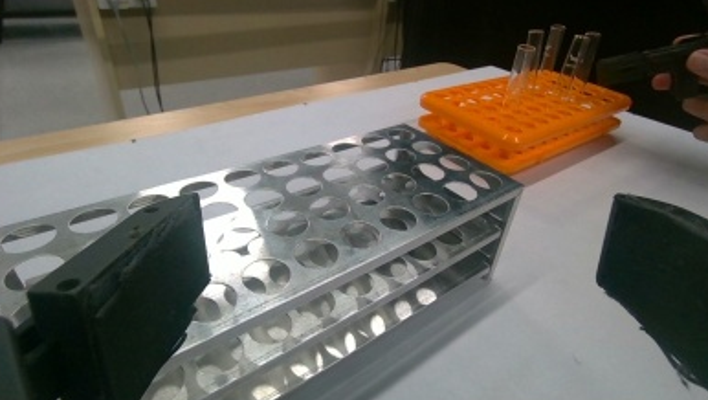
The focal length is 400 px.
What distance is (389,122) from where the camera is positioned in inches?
18.65

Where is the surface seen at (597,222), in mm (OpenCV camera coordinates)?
(206, 19, 332)

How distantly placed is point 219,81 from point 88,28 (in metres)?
0.47

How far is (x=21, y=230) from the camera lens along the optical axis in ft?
0.55

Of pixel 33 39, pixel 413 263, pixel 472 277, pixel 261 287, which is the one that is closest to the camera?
pixel 261 287

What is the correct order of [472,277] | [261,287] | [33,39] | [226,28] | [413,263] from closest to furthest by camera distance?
[261,287] → [413,263] → [472,277] → [226,28] → [33,39]

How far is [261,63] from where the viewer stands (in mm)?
1682

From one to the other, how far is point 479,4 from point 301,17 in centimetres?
72.8

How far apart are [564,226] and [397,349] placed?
0.19 metres

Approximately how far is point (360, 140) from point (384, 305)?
4.27 inches

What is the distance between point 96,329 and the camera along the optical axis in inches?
2.23

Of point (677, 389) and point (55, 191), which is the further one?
point (55, 191)

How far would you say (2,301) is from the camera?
0.13 meters

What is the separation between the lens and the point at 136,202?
19.1cm

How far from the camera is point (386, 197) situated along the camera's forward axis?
0.683 ft

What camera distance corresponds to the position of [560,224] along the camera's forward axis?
32.7 centimetres

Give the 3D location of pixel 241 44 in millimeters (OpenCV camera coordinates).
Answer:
(-451, -621, 1597)

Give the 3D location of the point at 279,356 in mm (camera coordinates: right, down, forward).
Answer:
(-30, 64, 161)

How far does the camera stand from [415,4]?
4.823ft

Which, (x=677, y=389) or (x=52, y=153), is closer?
(x=677, y=389)

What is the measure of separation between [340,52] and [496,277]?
1.77 m

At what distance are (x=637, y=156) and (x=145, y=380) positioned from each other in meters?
0.53

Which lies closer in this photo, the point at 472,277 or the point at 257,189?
the point at 257,189
